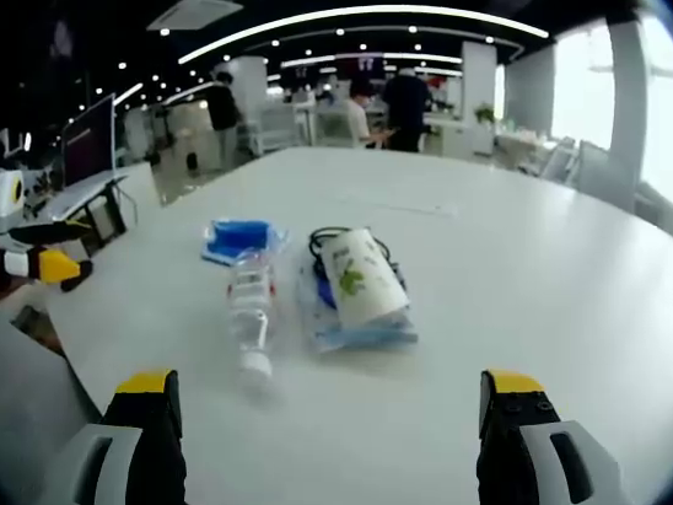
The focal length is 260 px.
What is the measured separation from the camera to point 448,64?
13.569 feet

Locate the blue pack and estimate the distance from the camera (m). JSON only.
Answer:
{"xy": [238, 237], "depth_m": 0.392}

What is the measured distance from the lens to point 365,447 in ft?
0.523

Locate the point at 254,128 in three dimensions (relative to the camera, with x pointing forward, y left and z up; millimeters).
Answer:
(2731, 952, 1476)

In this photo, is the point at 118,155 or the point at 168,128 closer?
the point at 118,155

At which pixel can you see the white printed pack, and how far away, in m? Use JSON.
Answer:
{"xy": [362, 279], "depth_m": 0.218}

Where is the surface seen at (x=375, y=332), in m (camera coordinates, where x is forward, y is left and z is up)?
(0.233, -0.036, -0.074)

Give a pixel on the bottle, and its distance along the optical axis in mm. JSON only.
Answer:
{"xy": [249, 307], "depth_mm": 228}

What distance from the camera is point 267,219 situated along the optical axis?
501 millimetres

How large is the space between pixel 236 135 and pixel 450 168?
3.205 meters

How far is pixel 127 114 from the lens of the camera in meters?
3.145

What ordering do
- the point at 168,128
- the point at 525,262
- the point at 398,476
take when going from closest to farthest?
the point at 398,476 < the point at 525,262 < the point at 168,128

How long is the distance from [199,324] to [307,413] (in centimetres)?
17.0

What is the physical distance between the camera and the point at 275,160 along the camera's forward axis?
3.139ft

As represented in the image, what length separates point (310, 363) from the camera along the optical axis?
23.2 cm

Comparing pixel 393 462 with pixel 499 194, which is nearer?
pixel 393 462

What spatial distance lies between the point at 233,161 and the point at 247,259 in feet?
11.817

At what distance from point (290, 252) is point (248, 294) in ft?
0.528

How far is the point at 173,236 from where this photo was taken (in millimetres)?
467

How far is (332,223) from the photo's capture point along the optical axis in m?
0.474
